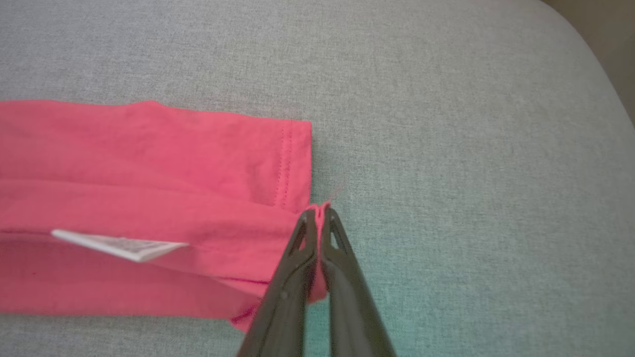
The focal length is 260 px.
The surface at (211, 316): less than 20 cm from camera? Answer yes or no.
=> Yes
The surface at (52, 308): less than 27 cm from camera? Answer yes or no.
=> Yes
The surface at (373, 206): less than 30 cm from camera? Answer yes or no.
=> Yes
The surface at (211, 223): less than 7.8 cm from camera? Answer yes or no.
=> No
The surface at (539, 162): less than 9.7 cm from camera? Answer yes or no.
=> No
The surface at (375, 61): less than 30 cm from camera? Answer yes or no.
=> Yes
